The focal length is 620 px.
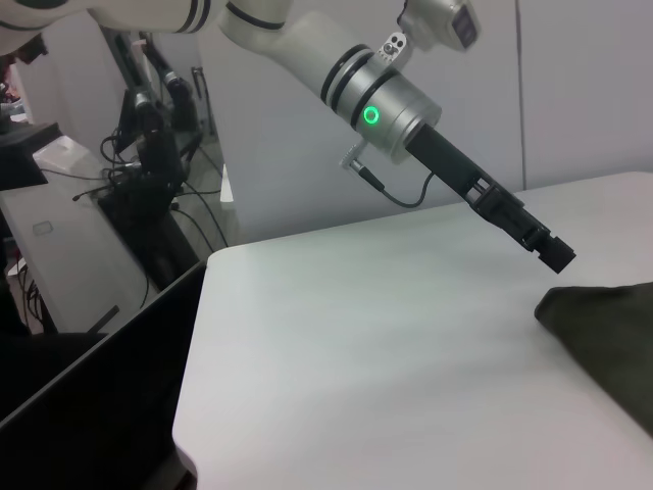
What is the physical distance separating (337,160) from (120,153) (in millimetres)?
1065

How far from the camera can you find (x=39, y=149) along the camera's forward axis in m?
1.752

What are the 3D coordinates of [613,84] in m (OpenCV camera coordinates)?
(0.365, -0.211, 0.811)

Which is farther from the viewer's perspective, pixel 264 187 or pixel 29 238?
pixel 29 238

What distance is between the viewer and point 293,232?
87.3 centimetres

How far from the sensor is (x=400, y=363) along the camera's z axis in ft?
1.672

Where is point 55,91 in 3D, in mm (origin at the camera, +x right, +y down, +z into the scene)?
(-1079, -606, 2432)

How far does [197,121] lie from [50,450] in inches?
62.49

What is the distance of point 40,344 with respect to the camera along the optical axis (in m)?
1.118

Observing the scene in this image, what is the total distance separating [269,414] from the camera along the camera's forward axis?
18.67 inches

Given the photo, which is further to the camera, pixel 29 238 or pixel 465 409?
pixel 29 238

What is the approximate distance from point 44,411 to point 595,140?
2.407ft

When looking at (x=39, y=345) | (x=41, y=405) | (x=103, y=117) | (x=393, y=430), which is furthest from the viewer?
(x=103, y=117)

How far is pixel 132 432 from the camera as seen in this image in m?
0.675

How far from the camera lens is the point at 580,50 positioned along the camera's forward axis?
0.790 m

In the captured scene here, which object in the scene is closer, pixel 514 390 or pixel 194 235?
pixel 514 390

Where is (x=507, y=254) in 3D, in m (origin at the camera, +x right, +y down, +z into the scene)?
(0.189, 0.009, 0.670)

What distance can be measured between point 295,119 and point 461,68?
0.727 feet

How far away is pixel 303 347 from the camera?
55.9 cm

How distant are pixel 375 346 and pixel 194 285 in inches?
11.97

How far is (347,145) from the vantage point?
824mm

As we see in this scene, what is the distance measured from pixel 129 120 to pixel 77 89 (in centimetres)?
99.2

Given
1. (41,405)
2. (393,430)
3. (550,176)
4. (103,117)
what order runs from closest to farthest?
(393,430) → (41,405) → (550,176) → (103,117)
